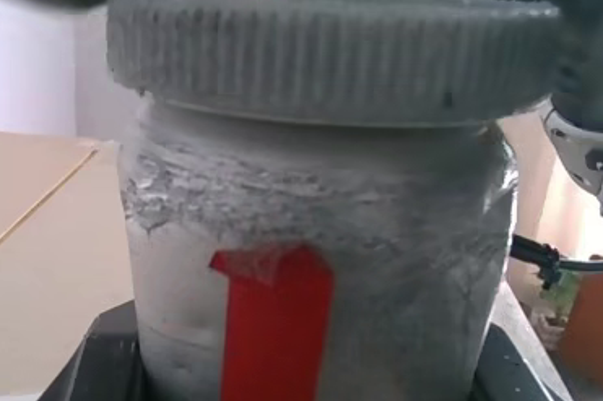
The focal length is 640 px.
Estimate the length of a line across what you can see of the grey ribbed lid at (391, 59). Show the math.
Real span ≈ 4.3 cm
Endpoints: (107, 44), (556, 69)
Span in pixels = sqrt((556 - 107)^2 + (69 - 44)^2) = 450 px
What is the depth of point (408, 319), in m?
0.061
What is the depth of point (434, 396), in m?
0.067
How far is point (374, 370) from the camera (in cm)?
6.2
